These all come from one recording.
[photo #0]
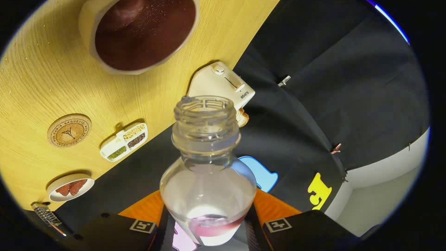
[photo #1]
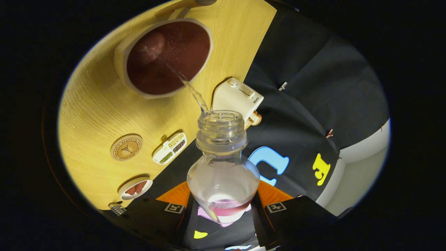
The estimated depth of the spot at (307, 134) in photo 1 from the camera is 865 millimeters.
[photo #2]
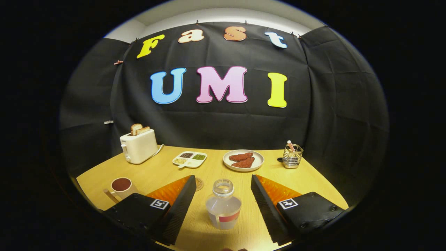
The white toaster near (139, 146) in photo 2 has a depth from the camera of 452 millimeters.
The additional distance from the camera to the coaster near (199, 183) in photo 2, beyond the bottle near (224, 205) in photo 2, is 205 millimeters.
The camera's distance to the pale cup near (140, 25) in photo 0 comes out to 108 millimeters.
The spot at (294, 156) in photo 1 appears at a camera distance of 767 millimeters.
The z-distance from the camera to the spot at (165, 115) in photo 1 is 258 millimeters.
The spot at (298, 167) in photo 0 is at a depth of 886 millimeters.
